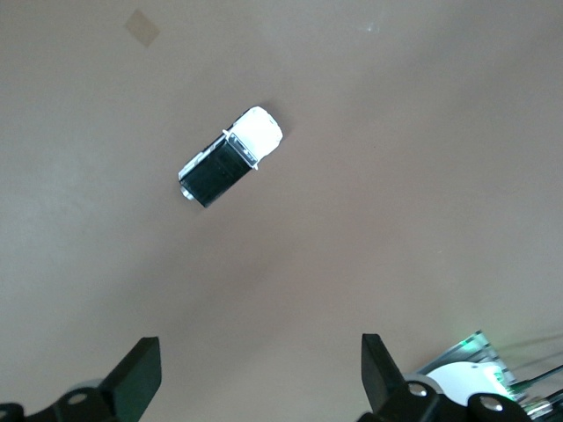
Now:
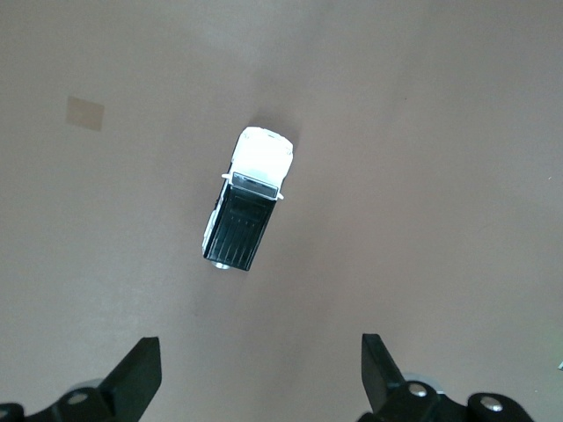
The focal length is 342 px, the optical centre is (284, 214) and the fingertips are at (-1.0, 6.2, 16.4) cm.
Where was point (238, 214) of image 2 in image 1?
[220, 164]
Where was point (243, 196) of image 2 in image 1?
[230, 153]
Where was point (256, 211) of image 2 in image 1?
[234, 168]
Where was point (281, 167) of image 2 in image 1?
[267, 147]
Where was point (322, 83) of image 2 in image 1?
[324, 104]
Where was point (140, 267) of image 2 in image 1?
[119, 165]
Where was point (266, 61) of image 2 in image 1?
[295, 68]
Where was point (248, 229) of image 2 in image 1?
[222, 178]
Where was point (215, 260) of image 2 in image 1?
[186, 188]
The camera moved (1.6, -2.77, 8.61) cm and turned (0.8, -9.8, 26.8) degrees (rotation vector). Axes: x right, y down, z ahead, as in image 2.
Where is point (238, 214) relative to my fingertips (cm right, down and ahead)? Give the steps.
In image 1: (220, 164)
Lens distortion: small
Without the rotation = (220, 164) rotated by (-0.8, 9.8, -26.8) degrees = (263, 190)
Shift in x = 263 − 238 = 25 px
Pixels from centre = 263 − 284 = -21 px
Depth = (focal length × move right − pixels from centre × move ahead) ÷ shift = (342 × 1.6 − (-21) × 8.61) ÷ 25 = (547.2 − (-180.81)) ÷ 25 = 728.01 ÷ 25 = 29.1 cm
Right of the camera = (x − centre x) × depth ÷ focal length = (238 − 284) × 29.1 ÷ 342 = -3.9 cm
Down from the camera = (y − centre y) × depth ÷ focal length = (214 − 214) × 29.1 ÷ 342 = 0.0 cm
From the fingertips = (right, down, depth) − fingertips = (-3.9, 0.0, 29.1) − (-1.0, 6.2, 16.4) = (-2.9, -6.2, 12.7) cm
Is that point where the fingertips would close? no
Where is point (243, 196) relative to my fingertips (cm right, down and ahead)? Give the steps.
In image 1: (230, 153)
Lens distortion: small
Without the rotation = (230, 153) rotated by (-0.8, 9.8, -26.8) degrees = (267, 176)
Shift in x = 267 − 243 = 24 px
Pixels from centre = 267 − 284 = -17 px
Depth = (focal length × move right − pixels from centre × move ahead) ÷ shift = (342 × 1.6 − (-17) × 8.61) ÷ 24 = (547.2 − (-146.37)) ÷ 24 = 693.57 ÷ 24 = 28.9 cm
Right of the camera = (x − centre x) × depth ÷ focal length = (243 − 284) × 28.9 ÷ 342 = -3.5 cm
Down from the camera = (y − centre y) × depth ÷ focal length = (196 − 214) × 28.9 ÷ 342 = -1.5 cm
From the fingertips = (right, down, depth) − fingertips = (-3.5, -1.5, 28.9) − (-1.0, 6.2, 16.4) = (-2.5, -7.7, 12.5) cm
Is that point where the fingertips would close? no
